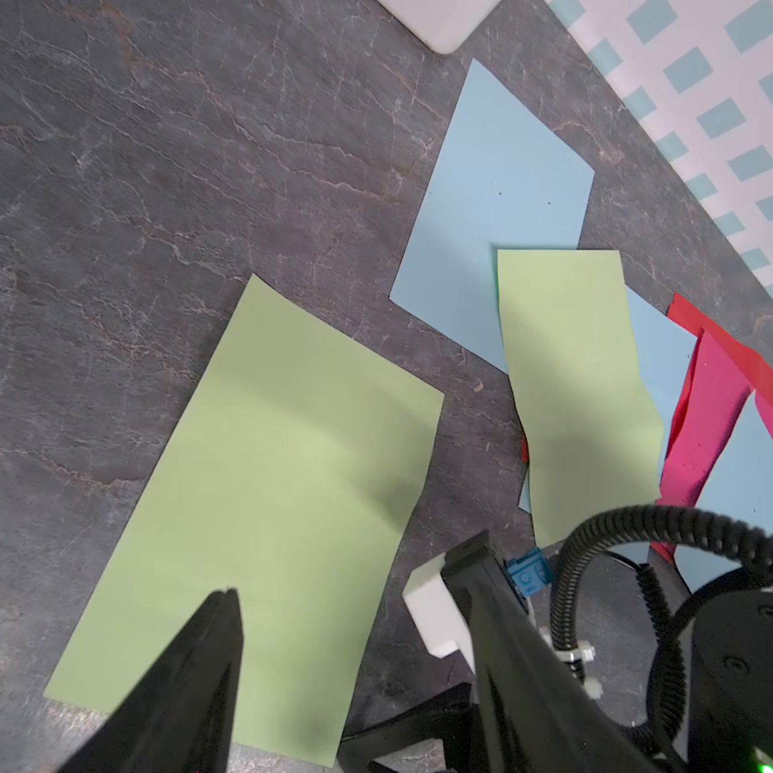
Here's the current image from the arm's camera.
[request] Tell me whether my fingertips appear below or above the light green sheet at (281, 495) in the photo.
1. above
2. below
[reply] 2
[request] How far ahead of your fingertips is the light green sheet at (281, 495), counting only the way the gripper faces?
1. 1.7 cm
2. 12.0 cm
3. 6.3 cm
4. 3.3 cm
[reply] 2
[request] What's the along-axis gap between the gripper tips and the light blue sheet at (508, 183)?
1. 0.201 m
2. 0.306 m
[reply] 2
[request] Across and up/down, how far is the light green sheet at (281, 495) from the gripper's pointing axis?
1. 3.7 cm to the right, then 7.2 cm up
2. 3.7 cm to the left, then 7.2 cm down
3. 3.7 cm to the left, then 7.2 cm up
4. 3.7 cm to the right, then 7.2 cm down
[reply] 2
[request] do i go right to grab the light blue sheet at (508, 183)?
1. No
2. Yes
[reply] 2
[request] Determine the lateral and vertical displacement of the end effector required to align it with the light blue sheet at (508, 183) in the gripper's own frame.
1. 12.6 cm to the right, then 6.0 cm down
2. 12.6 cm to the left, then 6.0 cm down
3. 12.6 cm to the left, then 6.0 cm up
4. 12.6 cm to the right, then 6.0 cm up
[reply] 4
